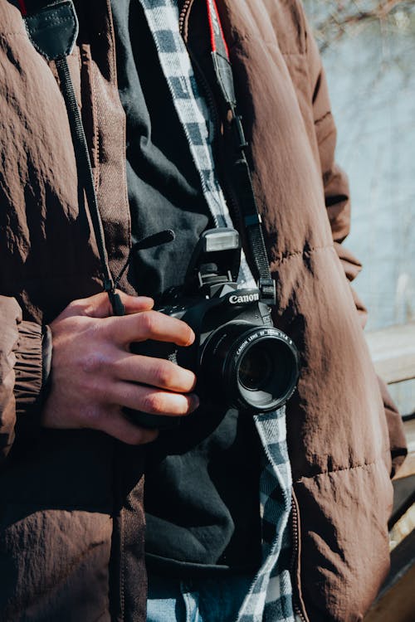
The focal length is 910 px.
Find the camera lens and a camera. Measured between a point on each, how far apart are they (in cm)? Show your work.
Camera lens: pixel (251, 366), depth ≈ 70.8 cm
Camera: pixel (224, 335), depth ≈ 68.3 cm
Offset in the image plane ≈ 3.2 cm
Depth offset = 70.8 - 68.3 = 2.5 cm
Distance = √(offset in the image plane² + depth offset²) = √(3.2² + 2.5²) = 4.1 cm
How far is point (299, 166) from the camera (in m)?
0.77
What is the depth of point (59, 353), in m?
0.64
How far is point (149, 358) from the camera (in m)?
0.63
